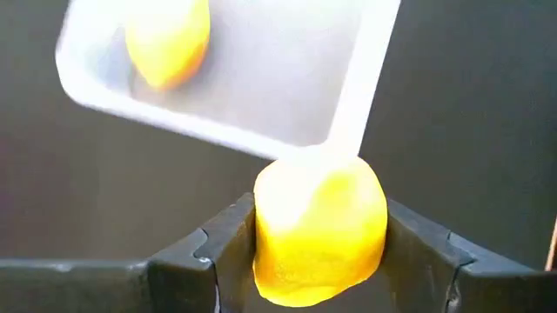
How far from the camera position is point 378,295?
0.249 metres

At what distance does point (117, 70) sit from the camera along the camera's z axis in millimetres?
212

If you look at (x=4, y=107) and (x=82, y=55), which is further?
(x=4, y=107)

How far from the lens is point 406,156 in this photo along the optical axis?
0.247 metres

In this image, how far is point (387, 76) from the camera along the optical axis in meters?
0.244

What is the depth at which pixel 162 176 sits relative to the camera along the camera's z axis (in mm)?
232

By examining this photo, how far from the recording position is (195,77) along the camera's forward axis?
232mm

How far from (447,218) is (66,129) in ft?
1.096

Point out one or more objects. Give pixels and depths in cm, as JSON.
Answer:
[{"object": "lemon", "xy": [319, 228], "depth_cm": 8.0}]

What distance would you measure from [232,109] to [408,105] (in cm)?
15.2

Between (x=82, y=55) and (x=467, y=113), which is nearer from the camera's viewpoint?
(x=82, y=55)

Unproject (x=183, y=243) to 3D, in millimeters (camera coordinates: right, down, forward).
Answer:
(-24, 20, 67)

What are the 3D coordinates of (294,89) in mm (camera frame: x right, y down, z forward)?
(11, -59, 238)

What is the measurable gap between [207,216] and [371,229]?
18.0 cm

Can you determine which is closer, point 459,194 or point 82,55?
point 82,55

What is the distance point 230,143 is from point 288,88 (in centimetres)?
6.8

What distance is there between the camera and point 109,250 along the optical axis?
23.1 cm

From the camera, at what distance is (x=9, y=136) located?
0.223 metres
